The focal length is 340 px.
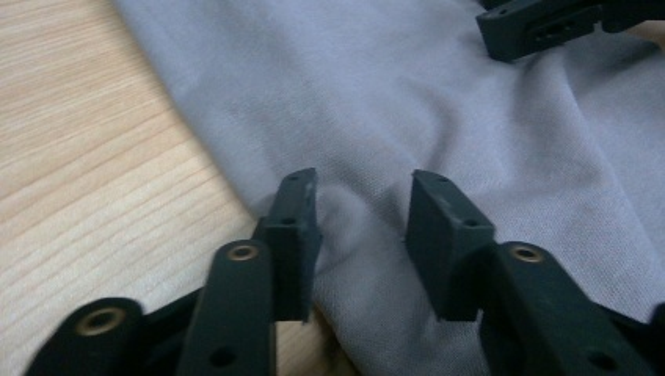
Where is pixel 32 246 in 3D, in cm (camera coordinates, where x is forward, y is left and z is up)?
(10.1, 9.0, -1.8)

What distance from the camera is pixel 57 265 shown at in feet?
0.326

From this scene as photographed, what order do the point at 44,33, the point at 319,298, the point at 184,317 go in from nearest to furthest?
the point at 184,317
the point at 319,298
the point at 44,33

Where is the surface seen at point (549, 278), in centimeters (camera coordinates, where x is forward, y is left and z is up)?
(6.2, -4.0, -1.6)

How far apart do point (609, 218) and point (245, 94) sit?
12.5 centimetres

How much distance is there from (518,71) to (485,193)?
0.268ft

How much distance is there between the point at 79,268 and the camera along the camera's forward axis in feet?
0.327

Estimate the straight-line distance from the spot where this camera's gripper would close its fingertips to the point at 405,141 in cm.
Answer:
2.9

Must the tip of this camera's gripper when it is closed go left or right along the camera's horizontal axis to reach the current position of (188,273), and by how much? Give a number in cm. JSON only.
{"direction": "left", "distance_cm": 5.3}

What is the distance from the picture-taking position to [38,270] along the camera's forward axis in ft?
0.323

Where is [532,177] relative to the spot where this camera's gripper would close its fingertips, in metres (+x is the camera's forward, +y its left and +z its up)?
(0.001, -0.058, 0.011)

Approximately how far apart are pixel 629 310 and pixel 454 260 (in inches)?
2.38

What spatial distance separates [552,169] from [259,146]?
3.93 inches

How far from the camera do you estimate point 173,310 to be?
0.212 feet

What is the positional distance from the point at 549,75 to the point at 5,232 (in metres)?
0.207

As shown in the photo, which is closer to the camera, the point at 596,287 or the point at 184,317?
the point at 184,317

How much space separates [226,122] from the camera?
4.49 inches

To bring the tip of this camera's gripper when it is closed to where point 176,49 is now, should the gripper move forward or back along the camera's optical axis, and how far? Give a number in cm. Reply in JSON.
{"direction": "forward", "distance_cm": 2.1}

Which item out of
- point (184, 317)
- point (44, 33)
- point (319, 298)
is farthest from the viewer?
point (44, 33)

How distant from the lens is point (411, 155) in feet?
0.380

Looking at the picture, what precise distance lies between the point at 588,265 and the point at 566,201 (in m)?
0.021

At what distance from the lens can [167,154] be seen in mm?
121

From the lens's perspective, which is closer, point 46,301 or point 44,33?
point 46,301

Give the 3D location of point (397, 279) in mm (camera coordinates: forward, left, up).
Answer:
(91, -17, -24)

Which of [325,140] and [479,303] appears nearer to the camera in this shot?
[479,303]

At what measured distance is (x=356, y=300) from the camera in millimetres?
87

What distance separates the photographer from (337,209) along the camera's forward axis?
101 mm
